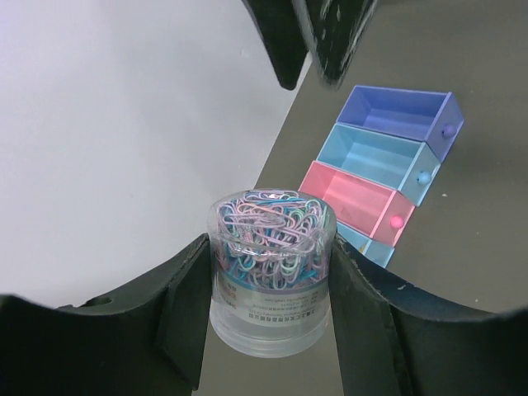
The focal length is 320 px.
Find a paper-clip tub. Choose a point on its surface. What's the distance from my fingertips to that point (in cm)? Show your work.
Where the fingertips would meet: pixel (270, 240), depth ~ 14.9 cm
Paper-clip tub: pixel (271, 247), depth ~ 12.3 cm
Ahead = object depth - fingertip depth = 12.3 - 14.9 = -2.6 cm
Right of the fingertips ~ 0.0 cm
Down from the fingertips ~ 0.0 cm
Straight-line distance = sqrt(ahead**2 + right**2 + down**2) = sqrt((-2.6)**2 + 0.0**2 + 0.0**2) = 2.6 cm
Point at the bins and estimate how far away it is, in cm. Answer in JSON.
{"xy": [388, 157], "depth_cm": 54.4}
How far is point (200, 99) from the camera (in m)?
0.62
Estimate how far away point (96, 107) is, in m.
0.51
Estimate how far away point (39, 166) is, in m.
0.49
